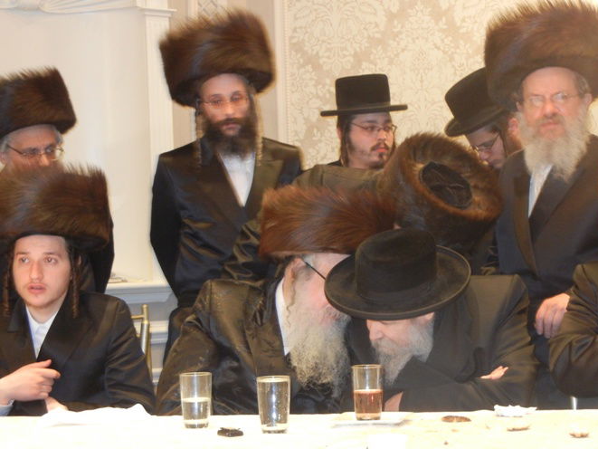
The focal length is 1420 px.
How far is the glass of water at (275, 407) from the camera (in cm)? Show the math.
Edge pixels: (273, 375), (273, 433)
True span ≈ 12.7 cm
Span in the image = 433 - 375 = 58 px
Depth = focal length · true span / span in the image = 1420 · 12.7 / 58 = 310.9 cm
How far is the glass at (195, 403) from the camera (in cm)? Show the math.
Edge pixels: (195, 371), (195, 428)
True span ≈ 12.8 cm
Span in the image = 428 - 371 = 57 px
Depth = focal length · true span / span in the image = 1420 · 12.8 / 57 = 318.9 cm
